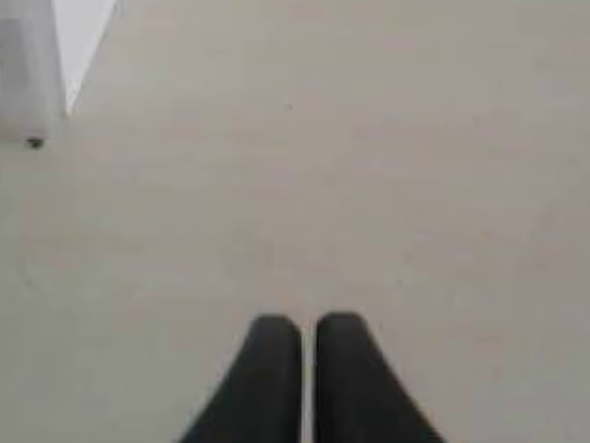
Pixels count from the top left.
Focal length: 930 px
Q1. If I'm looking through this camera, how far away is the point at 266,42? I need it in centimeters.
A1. approximately 53.4 centimeters

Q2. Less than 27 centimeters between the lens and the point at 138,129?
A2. no

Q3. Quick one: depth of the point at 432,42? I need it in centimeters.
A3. approximately 53.8 centimeters

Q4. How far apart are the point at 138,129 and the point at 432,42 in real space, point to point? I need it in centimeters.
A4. approximately 18.6 centimeters

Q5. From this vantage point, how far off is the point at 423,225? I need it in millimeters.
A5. approximately 406 millimeters

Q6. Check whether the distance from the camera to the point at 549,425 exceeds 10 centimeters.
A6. yes

